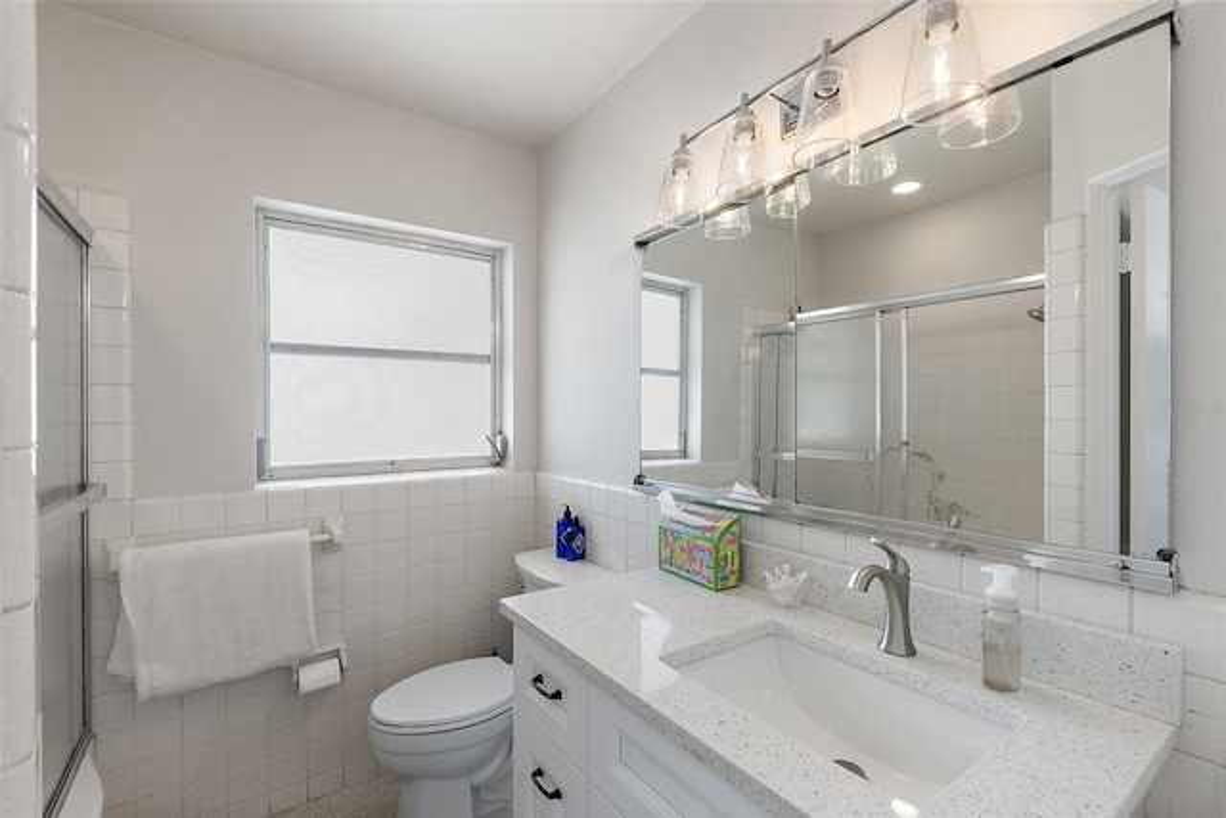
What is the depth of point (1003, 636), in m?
0.86
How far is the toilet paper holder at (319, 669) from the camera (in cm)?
185.7
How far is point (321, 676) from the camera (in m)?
1.79
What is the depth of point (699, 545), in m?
1.38
